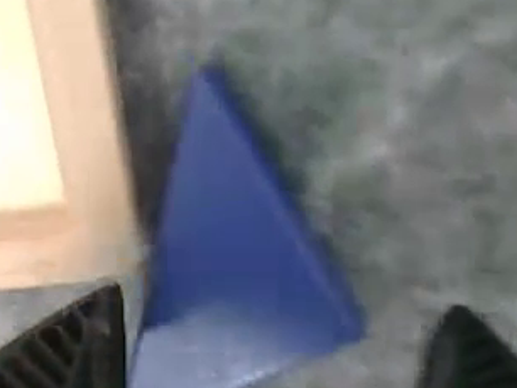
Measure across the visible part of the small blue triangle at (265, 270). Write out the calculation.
Physical size ≈ 3.3 cm
Endpoints: (154, 248), (345, 286)
Apparent size = √((345 − 154)² + (286 − 248)²) = 195 px
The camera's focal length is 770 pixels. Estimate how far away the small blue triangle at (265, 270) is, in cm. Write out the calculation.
Distance = focal length × physical size ÷ apparent size = 770 × 3.3 ÷ 195 = 13.0 cm
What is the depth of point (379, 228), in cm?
13.0
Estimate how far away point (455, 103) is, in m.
0.12
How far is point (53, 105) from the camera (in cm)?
12.0
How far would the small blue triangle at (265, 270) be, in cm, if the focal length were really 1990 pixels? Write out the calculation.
Distance = focal length × physical size ÷ apparent size = 1990 × 3.3 ÷ 195 = 33.7 cm
